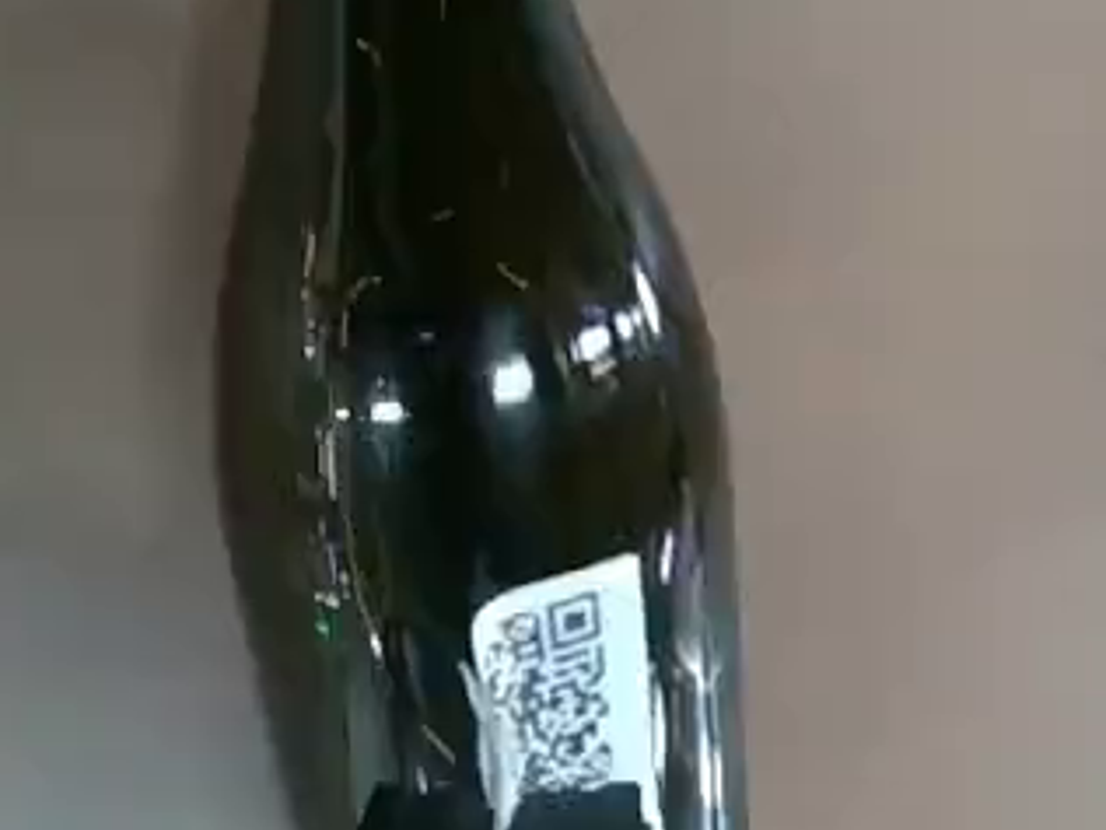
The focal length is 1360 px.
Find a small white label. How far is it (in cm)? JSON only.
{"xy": [561, 688], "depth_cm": 20.2}
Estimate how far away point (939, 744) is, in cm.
36.2
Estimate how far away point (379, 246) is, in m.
0.20
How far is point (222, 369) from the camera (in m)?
0.21
